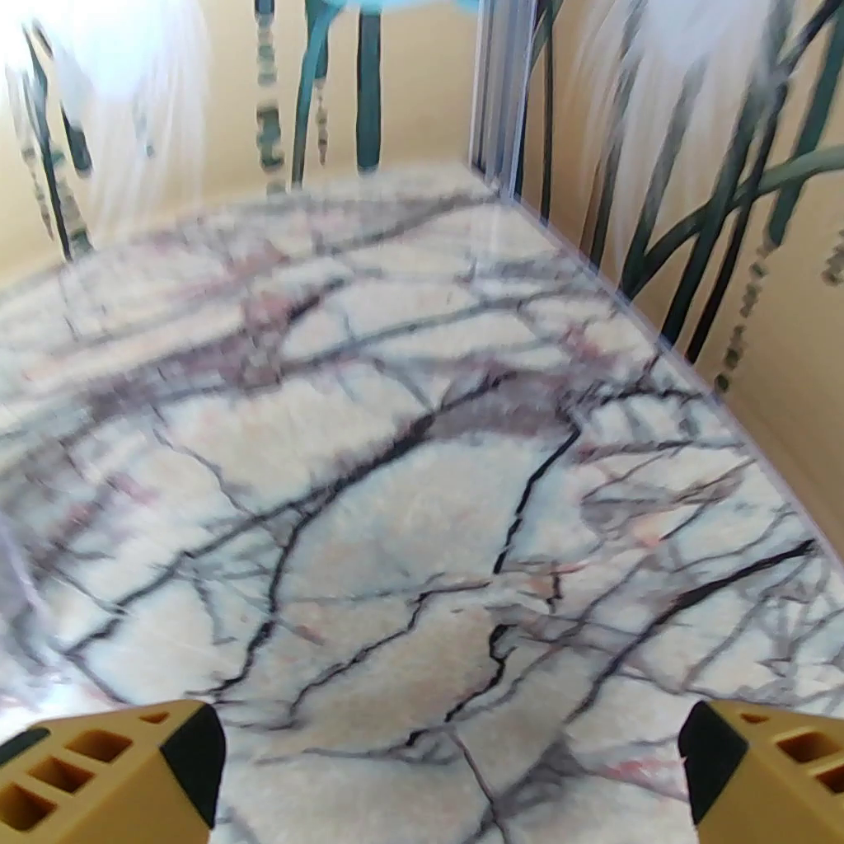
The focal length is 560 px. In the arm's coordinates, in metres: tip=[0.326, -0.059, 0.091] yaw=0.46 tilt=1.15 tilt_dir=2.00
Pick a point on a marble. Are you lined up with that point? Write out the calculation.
Marble: pixel (339, 464)
Spot straight below the gripper: (449, 746)
Error right in the picture ~ -0.049 m
Error up in the picture ~ 0.120 m
Picture right, in the arm's axes = (cos(yaw), sin(yaw)) = (cos(0.46), sin(0.46)) = (0.896, 0.444)
Picture up, in the arm's axes = (-sin(yaw), cos(yaw)) = (-0.444, 0.896)
Move = error right * picture right + error up * picture up = -0.049 * (0.896, 0.444) + 0.120 * (-0.444, 0.896) = (-0.097, 0.086) m
New position = tip + move = (0.326, -0.059) + (-0.097, 0.086) = (0.229, 0.027) m
Length of the move = sqrt((-0.097)**2 + 0.086**2) = 0.130 m
Lined up (within 0.02 m)? 0.130 >= 0.02, so no
